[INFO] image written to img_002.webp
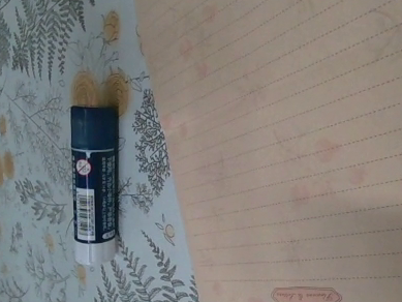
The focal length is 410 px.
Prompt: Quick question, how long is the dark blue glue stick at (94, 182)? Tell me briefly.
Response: Looks like 9.6 cm.

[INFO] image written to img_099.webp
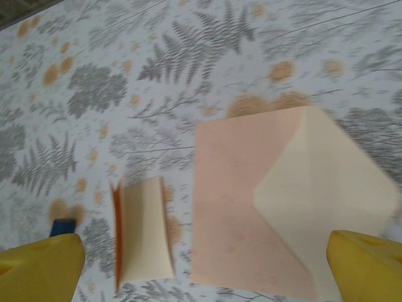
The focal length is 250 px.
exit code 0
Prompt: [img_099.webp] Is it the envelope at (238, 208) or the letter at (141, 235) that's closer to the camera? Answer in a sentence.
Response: The nearer one is the envelope.

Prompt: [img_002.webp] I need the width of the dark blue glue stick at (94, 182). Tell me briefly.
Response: Around 2.6 cm, I'd say.

